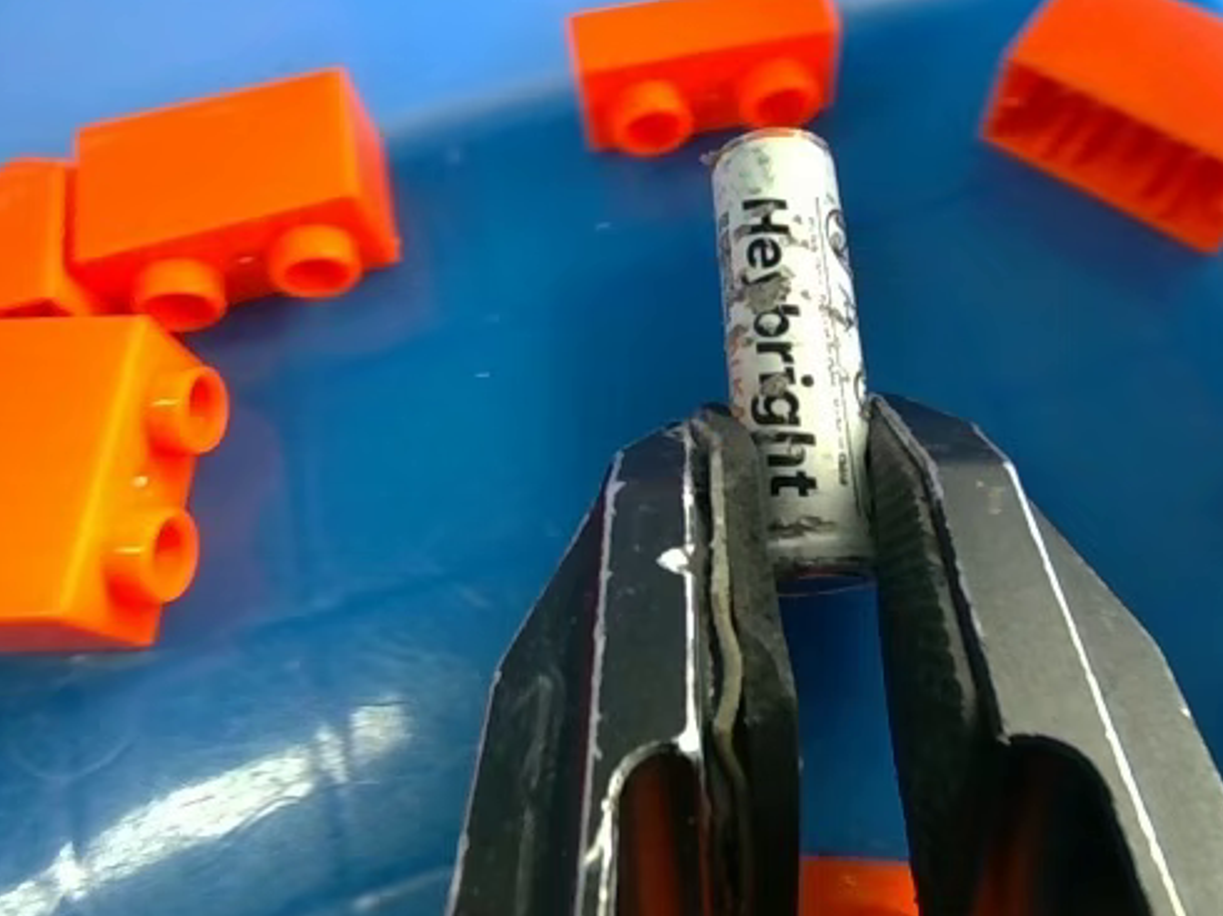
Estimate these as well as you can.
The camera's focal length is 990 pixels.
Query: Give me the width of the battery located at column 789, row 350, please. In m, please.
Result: approx. 0.013 metres
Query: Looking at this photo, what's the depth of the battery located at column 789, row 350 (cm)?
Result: approx. 9.5 centimetres
